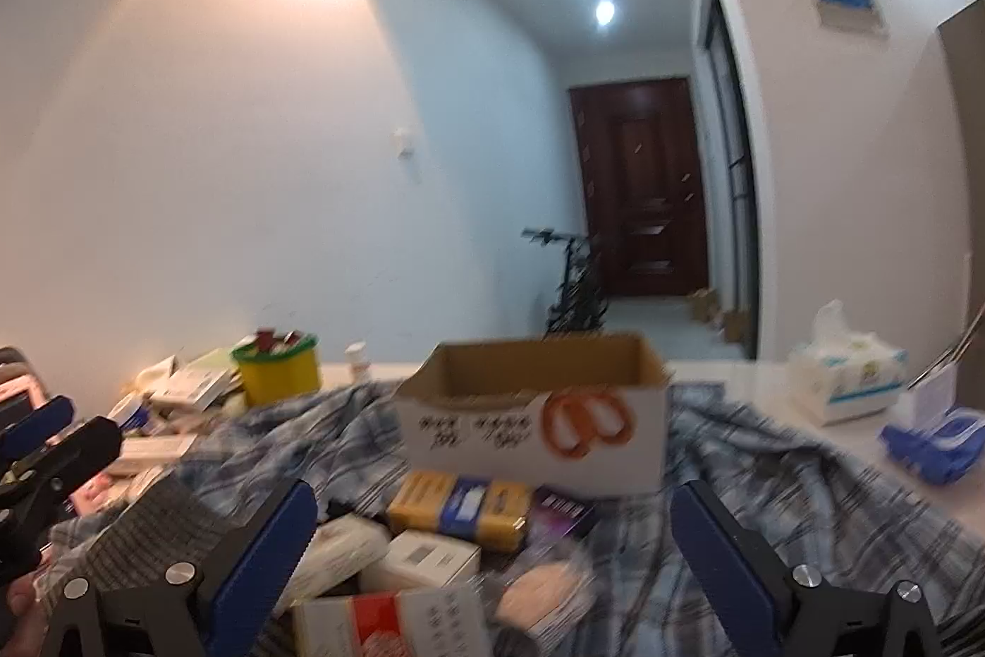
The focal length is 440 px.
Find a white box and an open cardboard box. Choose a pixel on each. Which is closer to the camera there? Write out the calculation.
White box: pixel (421, 561), depth: about 21.4 cm
Open cardboard box: pixel (541, 430), depth: about 31.3 cm
Comparison: 21.4 < 31.3
Answer: white box
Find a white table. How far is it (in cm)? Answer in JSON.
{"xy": [739, 374], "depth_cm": 50.6}
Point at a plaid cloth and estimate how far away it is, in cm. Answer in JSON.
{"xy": [774, 522], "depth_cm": 22.9}
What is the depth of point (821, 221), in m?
1.109
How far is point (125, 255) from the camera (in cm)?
59.1
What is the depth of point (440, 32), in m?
1.546
